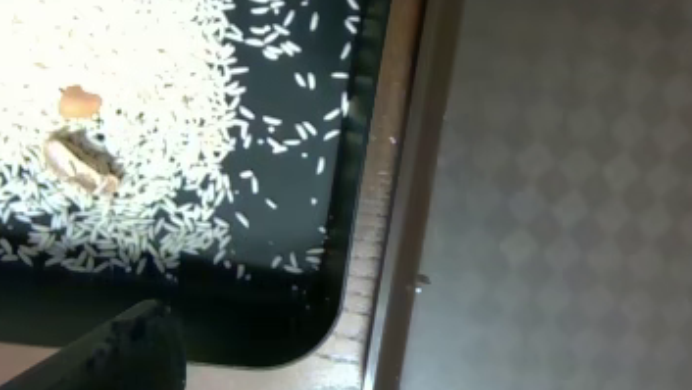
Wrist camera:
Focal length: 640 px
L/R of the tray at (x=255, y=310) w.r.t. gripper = Left
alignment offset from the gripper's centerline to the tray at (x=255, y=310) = 3 inches to the left, 4 inches down
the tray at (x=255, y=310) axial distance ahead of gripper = 4 inches
